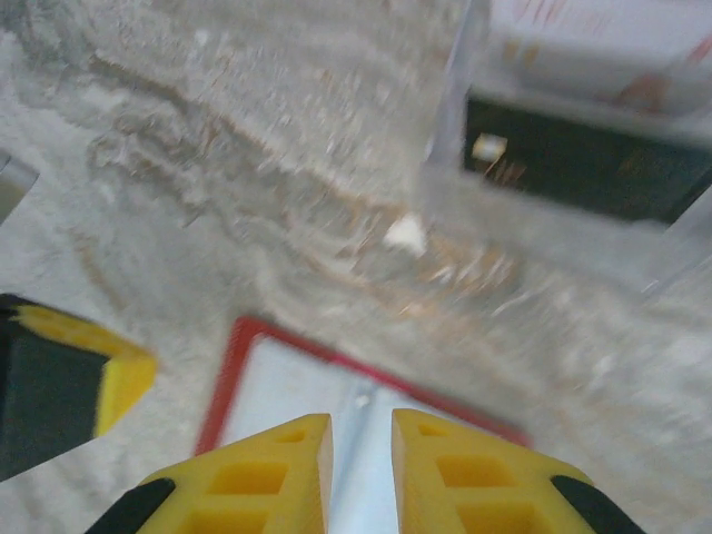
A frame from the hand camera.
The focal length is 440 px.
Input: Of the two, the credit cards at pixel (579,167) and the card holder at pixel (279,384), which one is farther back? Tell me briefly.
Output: The more distant is the card holder.
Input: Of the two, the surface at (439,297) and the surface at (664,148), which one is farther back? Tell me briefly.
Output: The more distant is the surface at (439,297).
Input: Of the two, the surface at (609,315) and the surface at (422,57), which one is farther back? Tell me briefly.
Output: The more distant is the surface at (422,57).
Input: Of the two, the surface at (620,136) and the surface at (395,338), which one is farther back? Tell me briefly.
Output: The more distant is the surface at (395,338).
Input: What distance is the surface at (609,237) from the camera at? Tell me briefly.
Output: 7.4 inches, roughly.
